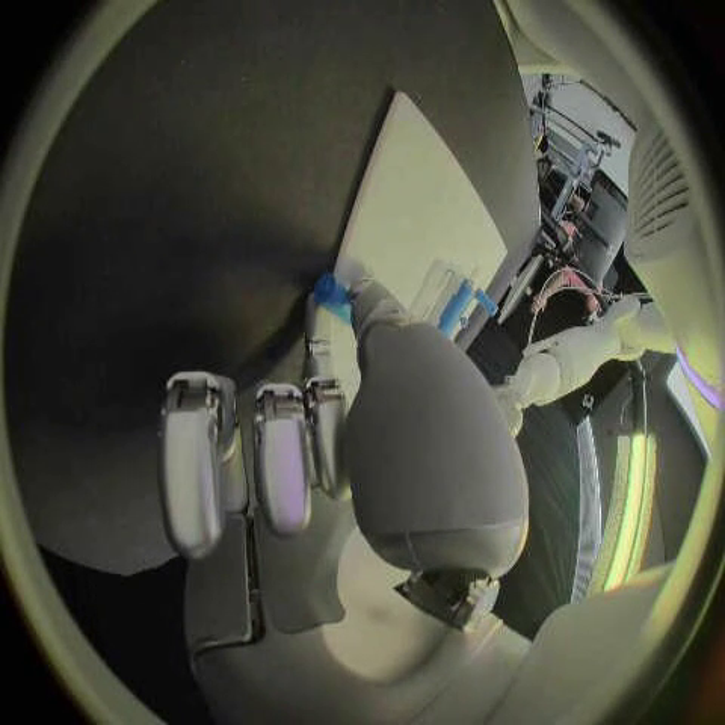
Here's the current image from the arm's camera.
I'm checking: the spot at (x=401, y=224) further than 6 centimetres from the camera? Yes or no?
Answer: yes
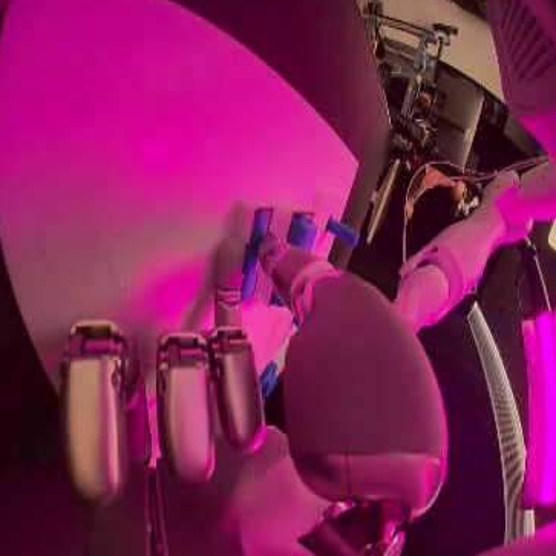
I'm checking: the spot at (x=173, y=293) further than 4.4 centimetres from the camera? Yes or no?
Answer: yes
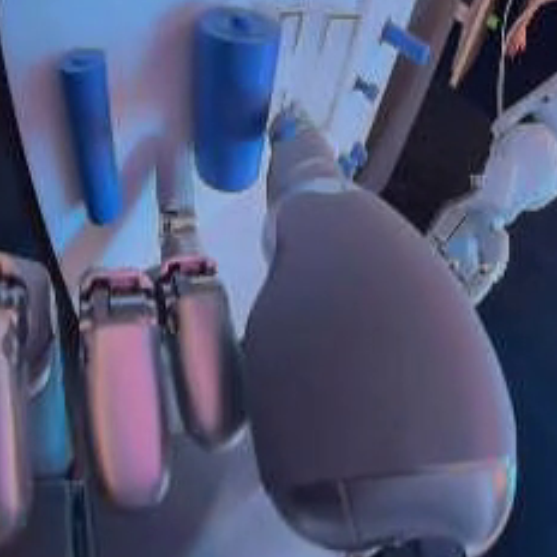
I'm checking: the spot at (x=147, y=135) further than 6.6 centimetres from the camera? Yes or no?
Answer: yes
